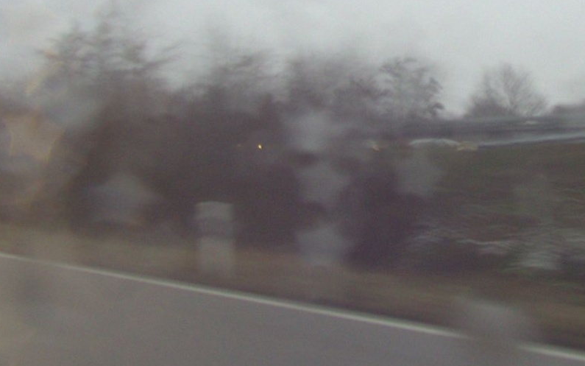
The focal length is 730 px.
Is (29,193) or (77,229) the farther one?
(29,193)

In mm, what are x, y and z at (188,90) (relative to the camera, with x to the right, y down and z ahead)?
(-2677, -2334, 19437)

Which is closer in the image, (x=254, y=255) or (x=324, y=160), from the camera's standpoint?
(x=254, y=255)

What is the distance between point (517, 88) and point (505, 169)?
2058 inches

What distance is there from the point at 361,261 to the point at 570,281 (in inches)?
181

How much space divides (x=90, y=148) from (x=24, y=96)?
7963 mm

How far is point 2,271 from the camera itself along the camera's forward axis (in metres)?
11.4

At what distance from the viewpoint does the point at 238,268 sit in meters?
10.7

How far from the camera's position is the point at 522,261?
1611 cm

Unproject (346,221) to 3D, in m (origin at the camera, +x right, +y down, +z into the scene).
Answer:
(1.56, 1.03, 20.51)

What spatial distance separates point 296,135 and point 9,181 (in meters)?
11.0

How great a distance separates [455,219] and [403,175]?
7.53ft

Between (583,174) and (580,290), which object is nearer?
(580,290)

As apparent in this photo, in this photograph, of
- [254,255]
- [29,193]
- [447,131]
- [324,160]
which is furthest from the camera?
[447,131]

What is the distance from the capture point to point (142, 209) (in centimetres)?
1795

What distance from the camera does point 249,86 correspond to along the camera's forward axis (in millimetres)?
18275

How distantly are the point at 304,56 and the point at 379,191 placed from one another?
17.5 feet

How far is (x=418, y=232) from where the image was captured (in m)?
19.5

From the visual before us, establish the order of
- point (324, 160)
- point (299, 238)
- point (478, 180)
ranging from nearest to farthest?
point (299, 238) → point (324, 160) → point (478, 180)

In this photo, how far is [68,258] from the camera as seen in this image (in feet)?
42.1

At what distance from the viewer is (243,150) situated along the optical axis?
18154mm

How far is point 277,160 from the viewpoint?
16.1m

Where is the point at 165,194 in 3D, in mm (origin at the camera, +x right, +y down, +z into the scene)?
(-3458, 288, 20786)
